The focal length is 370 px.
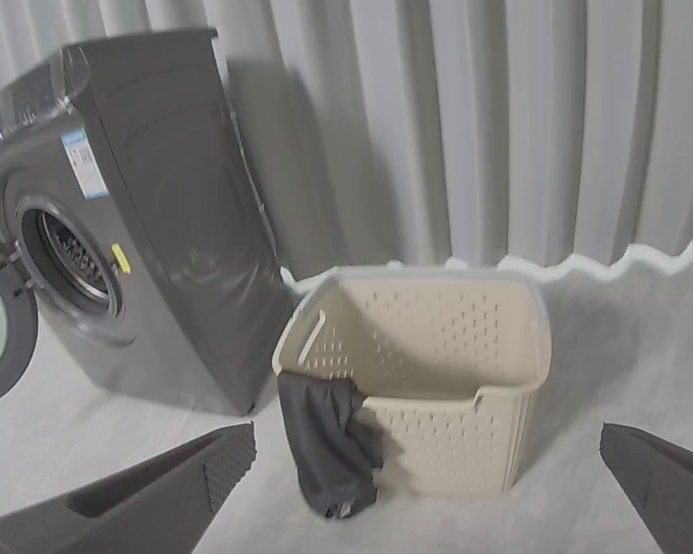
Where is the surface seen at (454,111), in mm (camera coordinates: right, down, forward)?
(268, -428, 871)

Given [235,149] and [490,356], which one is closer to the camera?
[490,356]

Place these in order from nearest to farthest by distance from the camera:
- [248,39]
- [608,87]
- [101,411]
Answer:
[608,87] → [248,39] → [101,411]

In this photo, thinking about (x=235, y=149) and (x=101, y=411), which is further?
(x=101, y=411)

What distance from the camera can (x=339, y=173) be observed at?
1.025 m

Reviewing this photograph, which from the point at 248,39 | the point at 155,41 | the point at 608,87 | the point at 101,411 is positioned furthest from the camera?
the point at 101,411

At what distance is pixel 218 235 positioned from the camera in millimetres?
814

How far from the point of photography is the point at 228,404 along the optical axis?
858 mm

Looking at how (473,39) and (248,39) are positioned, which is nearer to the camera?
(473,39)

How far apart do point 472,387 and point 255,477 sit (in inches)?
19.88

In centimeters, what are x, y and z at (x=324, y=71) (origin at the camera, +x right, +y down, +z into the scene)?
(-7.0, -51.9, 87.4)

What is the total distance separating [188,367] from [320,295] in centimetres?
36.9

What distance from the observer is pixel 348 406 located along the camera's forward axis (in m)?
0.477

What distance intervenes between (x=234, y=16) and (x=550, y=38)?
79.7 centimetres

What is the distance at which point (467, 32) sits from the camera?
28.57 inches

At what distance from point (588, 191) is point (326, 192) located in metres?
0.760

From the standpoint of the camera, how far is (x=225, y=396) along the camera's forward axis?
83.6 cm

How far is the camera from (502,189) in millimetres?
963

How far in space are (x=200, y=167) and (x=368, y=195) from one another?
50.7 cm

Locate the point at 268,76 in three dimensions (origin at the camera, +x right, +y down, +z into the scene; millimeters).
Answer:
(-228, -536, 935)

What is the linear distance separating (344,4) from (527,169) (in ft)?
2.165

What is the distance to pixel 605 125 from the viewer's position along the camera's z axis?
0.766m

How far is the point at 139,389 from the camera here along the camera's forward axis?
0.973m
